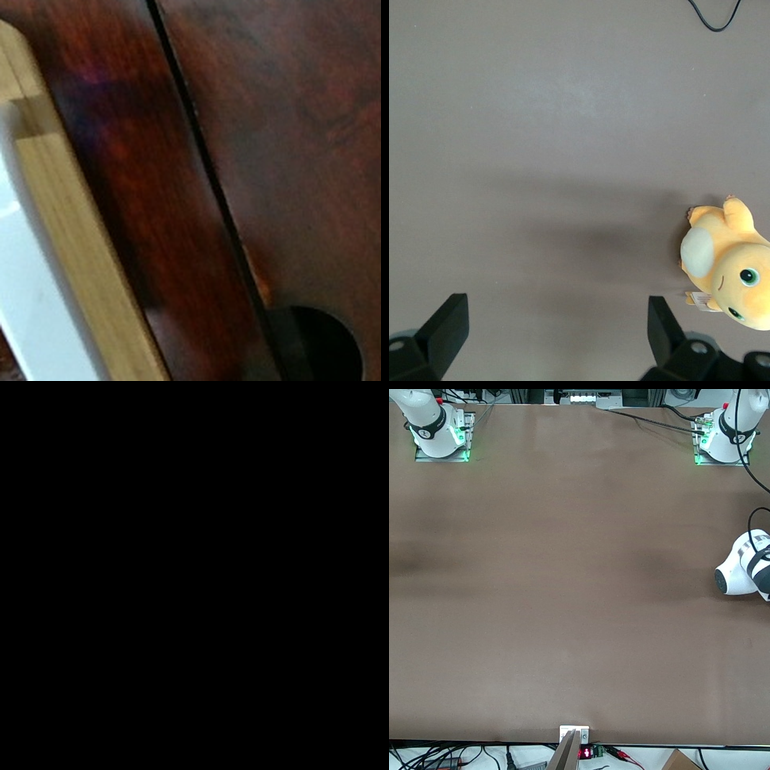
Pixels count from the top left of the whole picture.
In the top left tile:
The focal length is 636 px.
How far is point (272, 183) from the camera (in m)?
0.15
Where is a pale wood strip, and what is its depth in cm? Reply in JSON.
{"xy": [84, 259], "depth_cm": 14.6}
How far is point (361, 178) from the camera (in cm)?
15.5
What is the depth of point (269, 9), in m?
0.14
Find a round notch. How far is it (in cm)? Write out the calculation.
Position in the image: (329, 366)
Opposite edges: (283, 380), (361, 355)
Size in pixels = √((361 - 283)² + (380 - 355)²) = 82 px
True size ≈ 2.2 cm
Depth = focal length · true size / size in pixels = 636 · 2.2 / 82 = 17.1 cm
